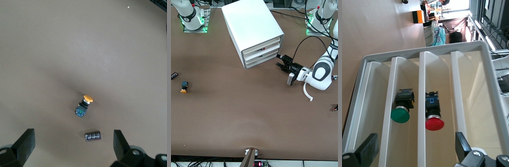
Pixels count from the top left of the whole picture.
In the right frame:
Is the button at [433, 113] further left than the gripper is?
Nope

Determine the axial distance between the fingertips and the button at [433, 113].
9.2 cm

